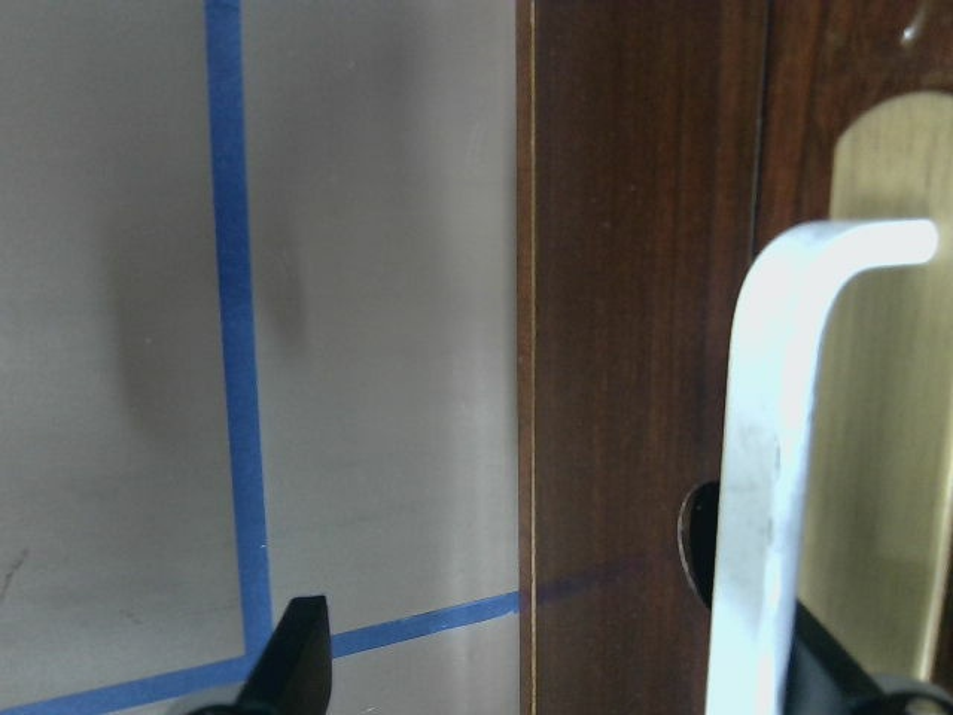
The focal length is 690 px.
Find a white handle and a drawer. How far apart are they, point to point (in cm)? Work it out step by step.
White handle: pixel (758, 447), depth: about 11.5 cm
Drawer: pixel (801, 136), depth: about 14.7 cm
Gap in the image plane: about 6.6 cm
Depth gap = 14.7 - 11.5 = 3.2 cm
Straight-line distance = sqrt(gap in the image plane^2 + depth gap^2) = sqrt(6.6^2 + 3.2^2) = 7.3 cm
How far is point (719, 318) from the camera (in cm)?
17.7
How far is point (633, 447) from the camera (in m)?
0.213
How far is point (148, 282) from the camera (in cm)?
21.3
